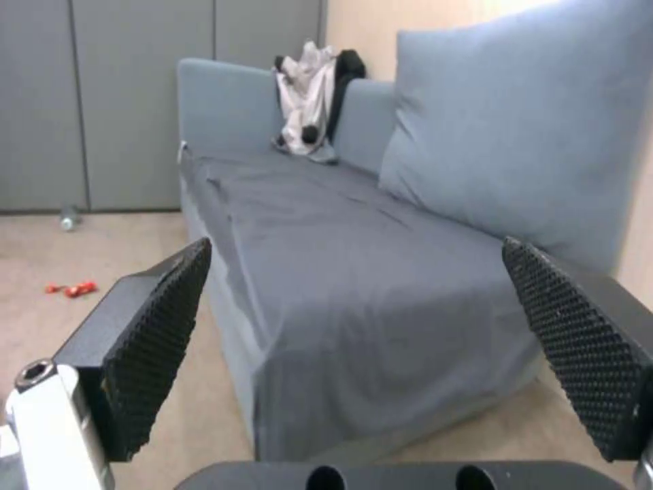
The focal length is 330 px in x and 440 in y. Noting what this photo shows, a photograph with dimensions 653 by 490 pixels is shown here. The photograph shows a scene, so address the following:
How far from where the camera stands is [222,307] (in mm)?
801

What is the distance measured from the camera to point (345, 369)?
1.558 feet

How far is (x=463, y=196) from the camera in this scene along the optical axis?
902 millimetres

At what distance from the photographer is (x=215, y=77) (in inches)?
62.35

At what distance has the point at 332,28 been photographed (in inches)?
72.03

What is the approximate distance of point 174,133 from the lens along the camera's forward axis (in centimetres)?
172.5

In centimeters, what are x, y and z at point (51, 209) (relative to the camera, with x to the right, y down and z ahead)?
(-130.4, -12.1, 156.4)

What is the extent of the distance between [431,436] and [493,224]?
0.425 meters

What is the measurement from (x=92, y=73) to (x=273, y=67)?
850mm

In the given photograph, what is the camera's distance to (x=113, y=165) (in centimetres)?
164.0

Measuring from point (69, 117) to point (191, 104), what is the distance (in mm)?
545

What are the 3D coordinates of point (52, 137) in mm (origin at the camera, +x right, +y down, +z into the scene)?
(-1242, -364, 1497)

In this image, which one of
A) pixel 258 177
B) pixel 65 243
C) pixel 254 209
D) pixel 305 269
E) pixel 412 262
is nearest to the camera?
pixel 305 269

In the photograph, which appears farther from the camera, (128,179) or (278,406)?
(128,179)

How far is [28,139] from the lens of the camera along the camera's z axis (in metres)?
1.461

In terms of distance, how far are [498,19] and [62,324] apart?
1.313 metres

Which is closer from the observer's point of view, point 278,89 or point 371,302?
point 371,302

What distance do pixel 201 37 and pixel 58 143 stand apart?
751 mm

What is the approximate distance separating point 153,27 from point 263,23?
0.534 metres

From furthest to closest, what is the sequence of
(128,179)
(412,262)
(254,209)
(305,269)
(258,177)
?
(128,179) → (258,177) → (254,209) → (412,262) → (305,269)

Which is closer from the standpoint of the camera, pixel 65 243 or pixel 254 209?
pixel 254 209

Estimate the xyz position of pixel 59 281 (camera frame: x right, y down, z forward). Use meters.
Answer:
(-0.865, 0.090, 1.069)

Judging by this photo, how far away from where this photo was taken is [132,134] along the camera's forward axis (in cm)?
164.2
